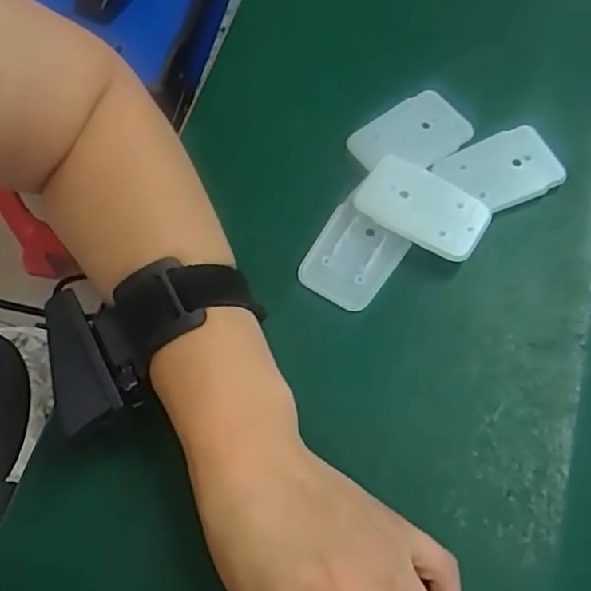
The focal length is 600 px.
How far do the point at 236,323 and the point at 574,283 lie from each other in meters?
0.178

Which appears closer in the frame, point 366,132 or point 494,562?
point 494,562

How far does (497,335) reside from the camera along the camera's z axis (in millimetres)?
308

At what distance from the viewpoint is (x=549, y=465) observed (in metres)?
0.282

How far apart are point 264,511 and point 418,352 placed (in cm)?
12.4

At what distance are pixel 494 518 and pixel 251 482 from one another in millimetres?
121

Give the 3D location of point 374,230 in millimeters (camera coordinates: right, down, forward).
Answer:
(43, -36, 332)

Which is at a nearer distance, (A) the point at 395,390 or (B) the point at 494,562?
(B) the point at 494,562

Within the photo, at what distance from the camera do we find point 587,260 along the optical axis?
31.6 centimetres

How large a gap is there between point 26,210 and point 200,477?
811mm

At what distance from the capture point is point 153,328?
0.255 m

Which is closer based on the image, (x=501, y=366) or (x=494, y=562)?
(x=494, y=562)

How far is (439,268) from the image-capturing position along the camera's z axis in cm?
31.9

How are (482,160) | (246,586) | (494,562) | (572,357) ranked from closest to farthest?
(246,586), (494,562), (572,357), (482,160)

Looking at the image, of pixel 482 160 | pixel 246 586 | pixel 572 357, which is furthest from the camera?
pixel 482 160

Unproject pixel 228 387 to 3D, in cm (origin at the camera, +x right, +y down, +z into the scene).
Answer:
(-2.7, 3.7, 24.4)

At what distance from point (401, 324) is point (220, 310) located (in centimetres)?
10.4

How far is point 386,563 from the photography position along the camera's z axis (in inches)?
8.95

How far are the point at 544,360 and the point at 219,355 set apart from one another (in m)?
0.164

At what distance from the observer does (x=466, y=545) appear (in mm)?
272

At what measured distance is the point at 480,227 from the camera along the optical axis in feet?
1.061

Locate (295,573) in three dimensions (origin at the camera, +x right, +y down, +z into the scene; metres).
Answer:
(0.000, 0.100, 0.216)

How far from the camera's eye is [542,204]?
33.1cm
